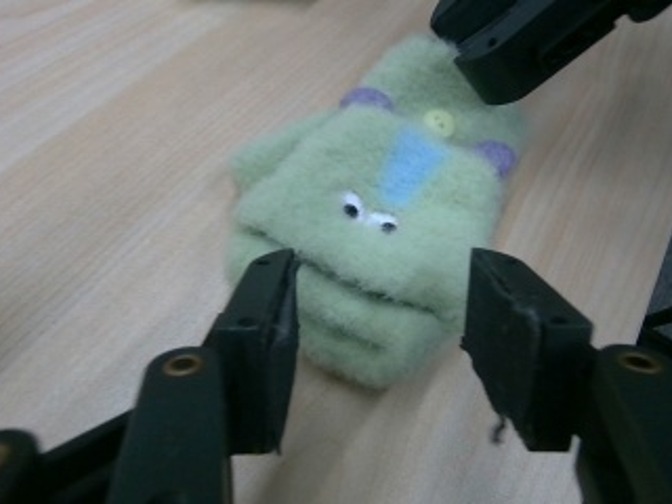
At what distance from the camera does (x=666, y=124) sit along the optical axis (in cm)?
18.8

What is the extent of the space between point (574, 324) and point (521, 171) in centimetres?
11.6

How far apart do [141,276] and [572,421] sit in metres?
0.112

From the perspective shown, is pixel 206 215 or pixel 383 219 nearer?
pixel 383 219

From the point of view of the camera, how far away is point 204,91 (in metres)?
0.165

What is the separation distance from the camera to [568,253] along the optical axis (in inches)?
5.95

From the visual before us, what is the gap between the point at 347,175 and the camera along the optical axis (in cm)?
11.9

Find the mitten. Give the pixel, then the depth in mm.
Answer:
(376, 246), 103 mm

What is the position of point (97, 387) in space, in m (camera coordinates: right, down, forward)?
(-0.059, 0.034, 0.114)

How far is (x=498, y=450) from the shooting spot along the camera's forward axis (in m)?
0.118

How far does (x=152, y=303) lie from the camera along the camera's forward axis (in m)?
0.126

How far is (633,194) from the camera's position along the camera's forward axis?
167 mm

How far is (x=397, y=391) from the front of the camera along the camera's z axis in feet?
0.403

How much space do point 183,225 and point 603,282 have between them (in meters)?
0.136

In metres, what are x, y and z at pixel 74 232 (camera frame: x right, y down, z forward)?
(-0.076, -0.006, 0.133)

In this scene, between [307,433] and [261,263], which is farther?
[307,433]

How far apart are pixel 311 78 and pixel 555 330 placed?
0.468 ft

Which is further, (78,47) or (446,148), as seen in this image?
(78,47)
